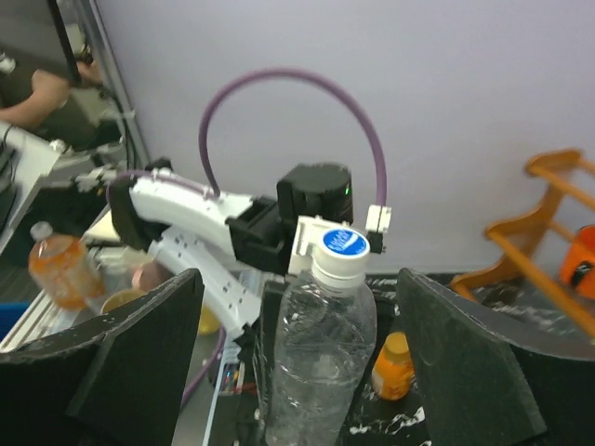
If this photo were cut into a left photo and a right photo, which one, left or right, would the short orange bottle @ (393,369) mostly fit into?
=> Right.
If this photo were printed across a two-page spread, which page would the short orange bottle @ (393,369) be on, left or right?
=> Right.
